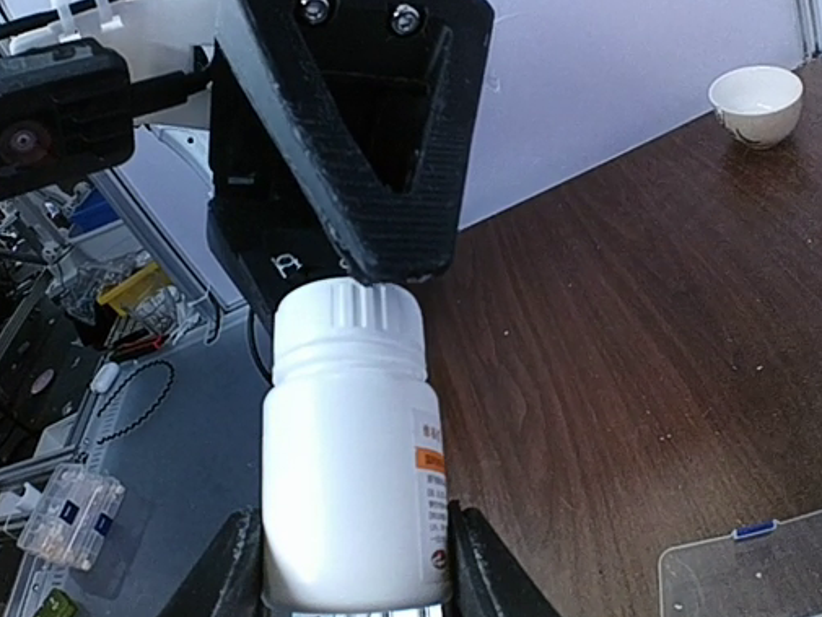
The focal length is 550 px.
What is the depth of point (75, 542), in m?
0.516
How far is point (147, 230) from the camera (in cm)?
75.2
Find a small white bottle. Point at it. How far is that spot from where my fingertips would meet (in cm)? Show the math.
Where the fingertips would meet: pixel (356, 535), depth: about 9.2 cm
Small white bottle: pixel (357, 520), depth: about 7.5 cm
Ahead = object depth - fingertip depth = 7.5 - 9.2 = -1.7 cm
Right of the fingertips: about 0.0 cm
Down from the fingertips: about -1.3 cm
Straight-line distance = sqrt(ahead^2 + right^2 + down^2) = sqrt((-1.7)^2 + 0.0^2 + (-1.3)^2) = 2.1 cm
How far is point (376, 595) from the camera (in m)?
0.069
